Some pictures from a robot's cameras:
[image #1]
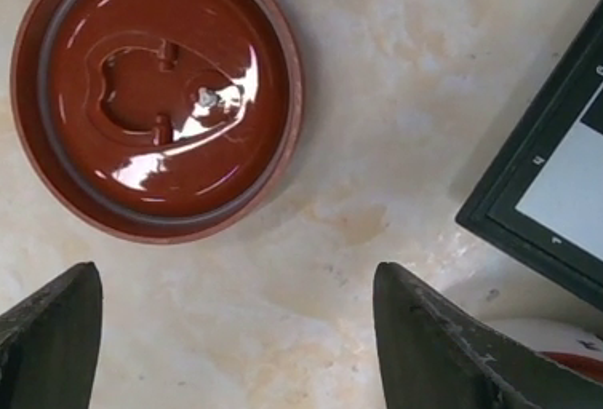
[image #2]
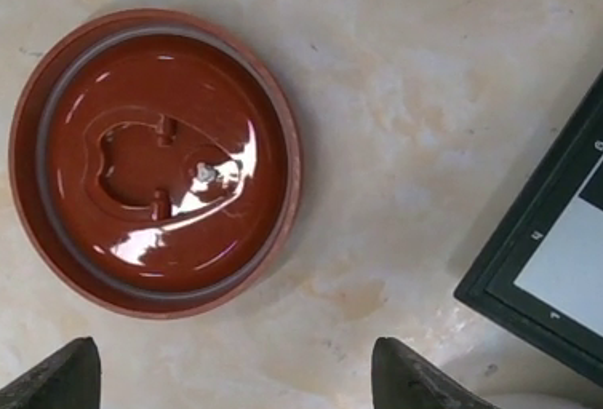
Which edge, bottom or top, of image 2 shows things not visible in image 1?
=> top
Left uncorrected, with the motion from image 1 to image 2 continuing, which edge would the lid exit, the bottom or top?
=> bottom
